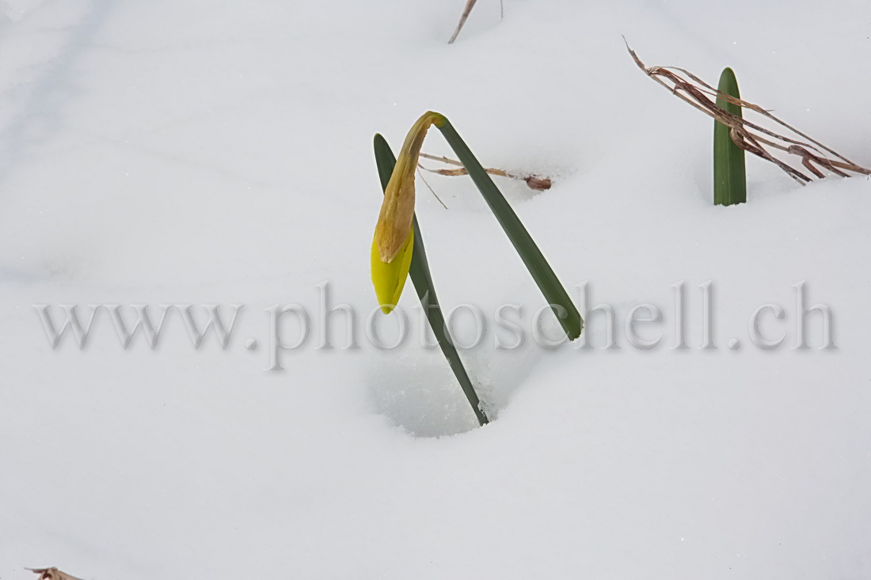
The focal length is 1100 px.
So how far away from us is the yellow flower bud at (398, 218) in this picture (inches)?
Roughly 12.7 inches
So how far away from us is the green leaf at (429, 290) in this picture (inches)?
Roughly 14.8 inches
I'd like the real length of the yellow flower bud at (398, 218), please. I need it in inches.
Roughly 2.3 inches
